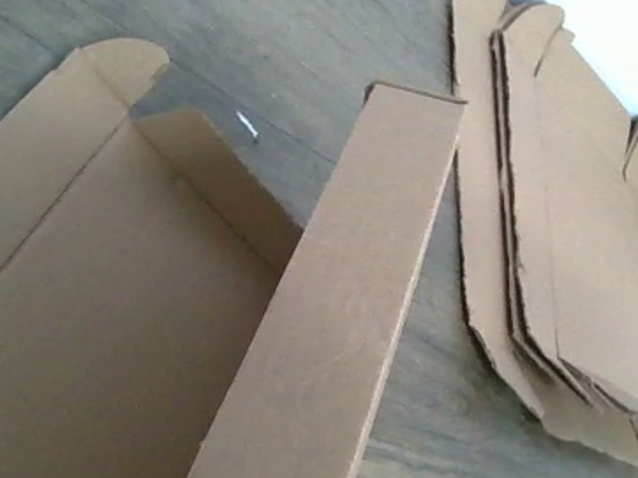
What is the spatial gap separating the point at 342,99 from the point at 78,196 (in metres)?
0.186

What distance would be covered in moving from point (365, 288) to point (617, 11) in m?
0.549

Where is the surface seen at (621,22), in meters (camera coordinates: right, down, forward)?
(0.259, -0.185, 0.623)

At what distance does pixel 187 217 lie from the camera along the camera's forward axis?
0.280 m

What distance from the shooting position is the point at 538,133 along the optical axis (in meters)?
0.568

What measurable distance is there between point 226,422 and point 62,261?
119 millimetres

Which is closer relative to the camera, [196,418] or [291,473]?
[291,473]

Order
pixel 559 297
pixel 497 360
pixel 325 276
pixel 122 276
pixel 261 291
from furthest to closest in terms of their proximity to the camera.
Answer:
pixel 559 297
pixel 497 360
pixel 261 291
pixel 122 276
pixel 325 276

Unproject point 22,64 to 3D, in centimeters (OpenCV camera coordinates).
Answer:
(-10.4, -6.1, 24.4)

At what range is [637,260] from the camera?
66.8 centimetres

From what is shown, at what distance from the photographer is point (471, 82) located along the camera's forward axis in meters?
0.512

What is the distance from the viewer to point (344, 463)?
13.1 centimetres

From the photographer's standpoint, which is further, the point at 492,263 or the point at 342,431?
the point at 492,263

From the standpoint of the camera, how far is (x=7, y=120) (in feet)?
0.765

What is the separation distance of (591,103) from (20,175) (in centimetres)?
57.0

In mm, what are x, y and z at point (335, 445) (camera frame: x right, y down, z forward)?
(3, 41, 135)

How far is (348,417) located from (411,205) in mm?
67

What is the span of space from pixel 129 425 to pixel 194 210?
93 mm

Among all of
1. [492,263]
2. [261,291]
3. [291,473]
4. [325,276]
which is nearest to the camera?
[291,473]

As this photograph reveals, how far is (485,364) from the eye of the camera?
16.52 inches

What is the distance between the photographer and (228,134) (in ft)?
1.023

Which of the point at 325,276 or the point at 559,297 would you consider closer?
the point at 325,276

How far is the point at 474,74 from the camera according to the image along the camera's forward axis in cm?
52.0
